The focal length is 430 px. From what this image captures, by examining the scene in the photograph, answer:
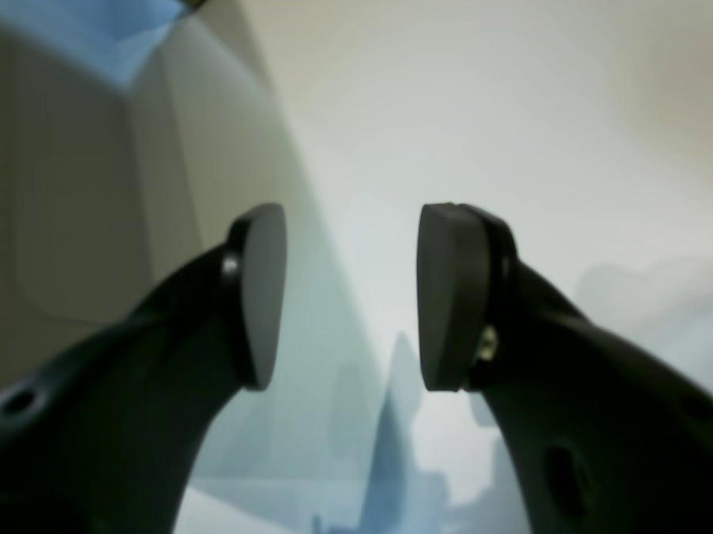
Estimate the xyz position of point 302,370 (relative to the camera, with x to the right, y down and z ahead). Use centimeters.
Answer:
(-3.4, 6.5, 27.0)

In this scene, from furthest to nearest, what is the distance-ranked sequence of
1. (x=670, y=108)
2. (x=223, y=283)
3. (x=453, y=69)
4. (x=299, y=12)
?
(x=299, y=12)
(x=453, y=69)
(x=670, y=108)
(x=223, y=283)

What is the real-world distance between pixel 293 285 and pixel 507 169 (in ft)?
0.513

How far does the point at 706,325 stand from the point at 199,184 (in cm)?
38.7

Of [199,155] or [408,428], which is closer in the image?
[408,428]

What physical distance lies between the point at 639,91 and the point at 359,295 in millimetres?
181

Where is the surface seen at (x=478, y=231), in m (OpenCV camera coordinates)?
(0.024, -0.007, 0.085)

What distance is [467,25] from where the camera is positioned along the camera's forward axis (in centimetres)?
28.2

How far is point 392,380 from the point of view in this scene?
23.4 cm

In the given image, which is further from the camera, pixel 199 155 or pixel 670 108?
pixel 199 155

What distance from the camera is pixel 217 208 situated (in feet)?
1.239

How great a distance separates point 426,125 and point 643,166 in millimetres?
127

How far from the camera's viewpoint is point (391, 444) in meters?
0.223

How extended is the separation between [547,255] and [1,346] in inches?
14.13

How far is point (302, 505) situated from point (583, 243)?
20.4cm

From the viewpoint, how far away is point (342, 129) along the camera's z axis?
31.8 centimetres

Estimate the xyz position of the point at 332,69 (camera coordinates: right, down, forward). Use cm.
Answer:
(-2.0, -16.0, 34.8)

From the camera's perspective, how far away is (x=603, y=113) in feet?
0.695

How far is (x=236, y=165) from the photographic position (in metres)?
0.382

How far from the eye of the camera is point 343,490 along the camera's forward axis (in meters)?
0.230

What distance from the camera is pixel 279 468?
0.258m

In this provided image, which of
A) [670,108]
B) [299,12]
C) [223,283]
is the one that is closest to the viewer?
[223,283]

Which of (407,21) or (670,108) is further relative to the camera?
(407,21)
